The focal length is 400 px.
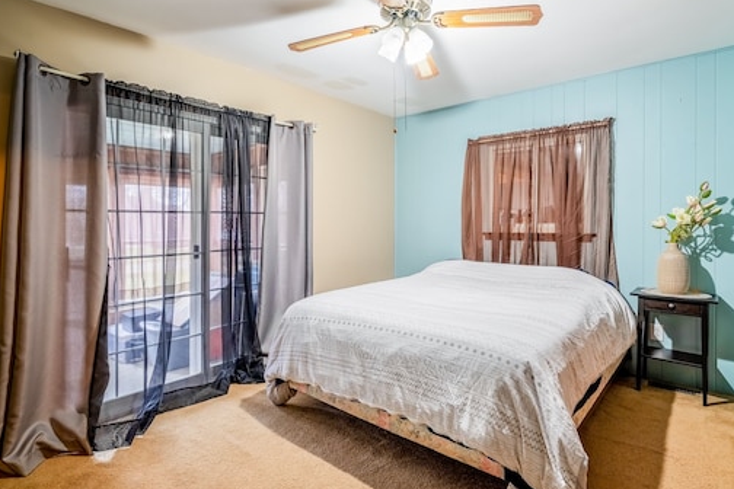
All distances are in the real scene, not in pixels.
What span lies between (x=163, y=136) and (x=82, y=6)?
2.62 feet

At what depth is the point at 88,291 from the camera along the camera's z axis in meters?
2.32

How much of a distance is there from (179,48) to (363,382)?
2.56m

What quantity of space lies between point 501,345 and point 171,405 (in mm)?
2197

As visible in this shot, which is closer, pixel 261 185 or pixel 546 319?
pixel 546 319

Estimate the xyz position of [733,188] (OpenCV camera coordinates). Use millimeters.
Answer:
(2547, -393, 2732)

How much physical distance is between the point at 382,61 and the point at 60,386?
2.90 metres

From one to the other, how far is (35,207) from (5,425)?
3.59 ft

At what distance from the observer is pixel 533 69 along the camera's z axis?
309 centimetres

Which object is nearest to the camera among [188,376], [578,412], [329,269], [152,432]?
[578,412]

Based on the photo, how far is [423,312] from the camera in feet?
7.44

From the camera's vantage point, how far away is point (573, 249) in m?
3.33

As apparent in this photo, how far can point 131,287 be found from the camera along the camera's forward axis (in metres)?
2.55

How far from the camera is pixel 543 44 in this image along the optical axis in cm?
266

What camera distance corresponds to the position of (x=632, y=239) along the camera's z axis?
3.15m

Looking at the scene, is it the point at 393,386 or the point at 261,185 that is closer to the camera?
the point at 393,386

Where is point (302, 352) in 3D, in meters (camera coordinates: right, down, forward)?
(-0.38, 0.63, 2.40)

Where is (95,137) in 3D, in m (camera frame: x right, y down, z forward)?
(-1.55, -0.62, 2.31)

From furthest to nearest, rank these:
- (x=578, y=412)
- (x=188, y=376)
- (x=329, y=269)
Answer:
(x=329, y=269)
(x=188, y=376)
(x=578, y=412)

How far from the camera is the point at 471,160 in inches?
155

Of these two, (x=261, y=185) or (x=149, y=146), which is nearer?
(x=149, y=146)

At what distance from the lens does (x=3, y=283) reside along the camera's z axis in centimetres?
205

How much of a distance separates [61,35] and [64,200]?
96cm
